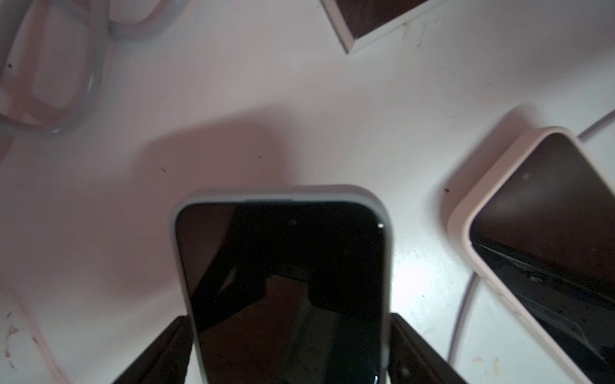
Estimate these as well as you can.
How far away from the viewer does pixel column 531, row 258 sit, in inches? Answer: 5
Pixel column 122, row 48 — depth, in inches? Answer: 4
What's the distance to pixel column 536, row 216 from the camera position, in inches? Answer: 5
What depth would a depth sensor at the camera report for pixel column 100, row 314, in inches? Answer: 5
please estimate depth for pixel column 207, row 204
Give it in inches. Answer: 3
What is the direct line distance between pixel column 207, row 204 and pixel column 552, row 77, in inches? Answer: 7
